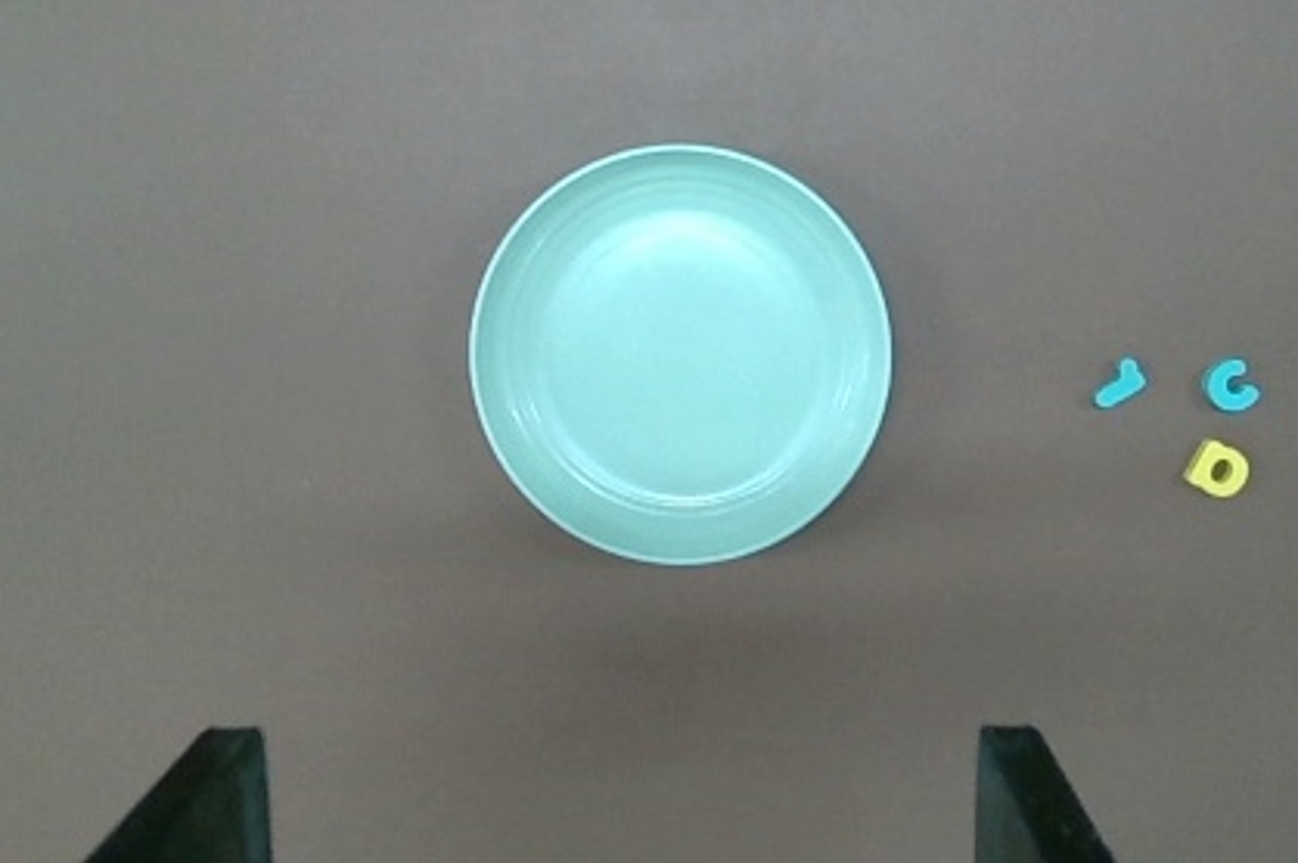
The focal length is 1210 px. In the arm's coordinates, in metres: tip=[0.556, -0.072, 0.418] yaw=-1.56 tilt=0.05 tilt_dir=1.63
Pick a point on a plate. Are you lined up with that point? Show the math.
Plate: pixel (681, 339)
Spot straight below the gripper: (721, 349)
Offset right in the image ≈ -0.019 m
Offset up in the image ≈ 0.005 m
Image right, in the arm's axes = (cos(yaw), sin(yaw)) = (cos(-1.56), sin(-1.56)) = (0.011, -1.000)
Image up, in the arm's axes = (-sin(yaw), cos(yaw)) = (1.000, 0.011)
Move = offset right × image right + offset up × image up = -0.019 × (0.011, -1.000) + 0.005 × (1.000, 0.011) = (0.005, 0.019) m
Goal = tip + move = (0.556, -0.072) + (0.005, 0.019) = (0.561, -0.053) m
Distance to move = √(0.005² + 0.019²) = 0.01965 m
Lined up (within 0.02 m)? 0.01965 < 0.02, so yes
